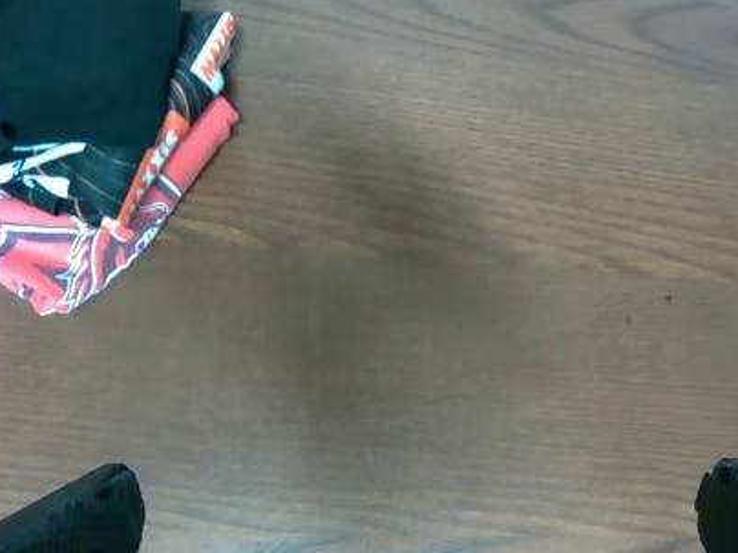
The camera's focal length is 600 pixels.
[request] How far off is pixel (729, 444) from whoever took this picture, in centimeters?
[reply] 37.8 centimeters
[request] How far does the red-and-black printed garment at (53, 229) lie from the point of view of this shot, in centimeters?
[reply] 37.5 centimeters
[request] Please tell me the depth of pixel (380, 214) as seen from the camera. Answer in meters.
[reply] 0.429 meters
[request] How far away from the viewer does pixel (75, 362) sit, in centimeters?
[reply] 37.9 centimeters
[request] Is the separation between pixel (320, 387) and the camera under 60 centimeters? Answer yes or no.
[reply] yes
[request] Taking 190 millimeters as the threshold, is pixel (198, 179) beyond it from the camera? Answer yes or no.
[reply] yes
